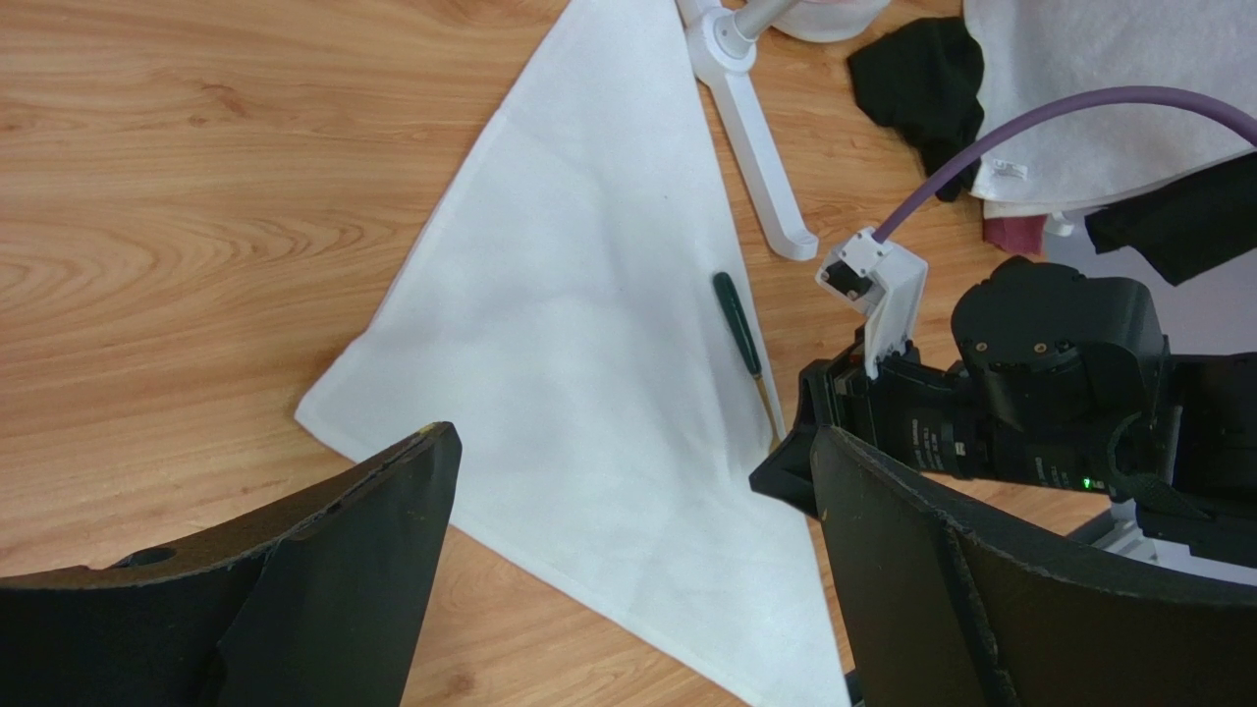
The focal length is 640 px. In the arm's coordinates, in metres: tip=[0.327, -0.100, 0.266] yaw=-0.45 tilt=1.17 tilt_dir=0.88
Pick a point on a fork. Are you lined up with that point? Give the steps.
Fork: at (738, 320)
Where the gripper would land if lowered vertically: (423, 479)
Gap right in the image ≈ 0.224 m
Gap up in the image ≈ 0.127 m
Image right, in the arm's axes = (cos(yaw), sin(yaw)) = (cos(-0.45), sin(-0.45)) = (0.900, -0.435)
Image up, in the arm's axes = (-sin(yaw), cos(yaw)) = (0.435, 0.900)
Move = gap right * image right + gap up * image up = 0.224 * (0.900, -0.435) + 0.127 * (0.435, 0.900) = (0.257, 0.017) m
New position = tip + move = (0.327, -0.100) + (0.257, 0.017) = (0.584, -0.083) m
Length of the move = sqrt(0.257^2 + 0.017^2) = 0.258 m
Lined up (within 0.02 m)? 0.258 >= 0.02, so no
